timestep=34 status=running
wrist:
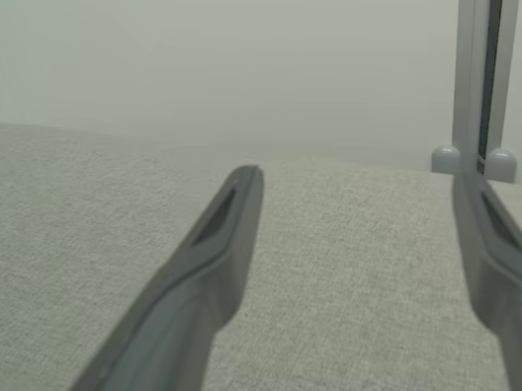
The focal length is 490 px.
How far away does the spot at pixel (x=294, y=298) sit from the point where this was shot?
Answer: 9.6 inches
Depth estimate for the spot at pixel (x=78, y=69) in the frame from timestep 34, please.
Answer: 34.8 inches
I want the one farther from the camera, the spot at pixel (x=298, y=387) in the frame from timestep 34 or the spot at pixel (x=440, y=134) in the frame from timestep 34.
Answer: the spot at pixel (x=440, y=134) in the frame from timestep 34
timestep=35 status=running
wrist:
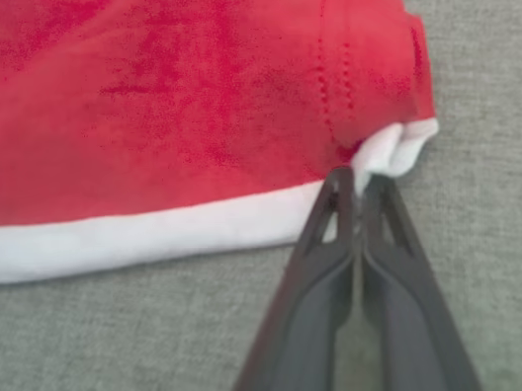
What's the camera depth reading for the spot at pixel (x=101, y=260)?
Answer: 4.5 inches
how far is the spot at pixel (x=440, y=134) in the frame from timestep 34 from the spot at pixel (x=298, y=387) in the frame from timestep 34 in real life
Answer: 19.1 inches
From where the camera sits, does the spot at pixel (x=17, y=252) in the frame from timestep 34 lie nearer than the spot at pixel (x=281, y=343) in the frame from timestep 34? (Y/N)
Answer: N
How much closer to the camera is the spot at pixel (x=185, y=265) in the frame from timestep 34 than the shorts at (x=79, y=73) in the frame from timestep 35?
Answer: 1.2 inches
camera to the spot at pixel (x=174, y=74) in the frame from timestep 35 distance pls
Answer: 4.3 inches
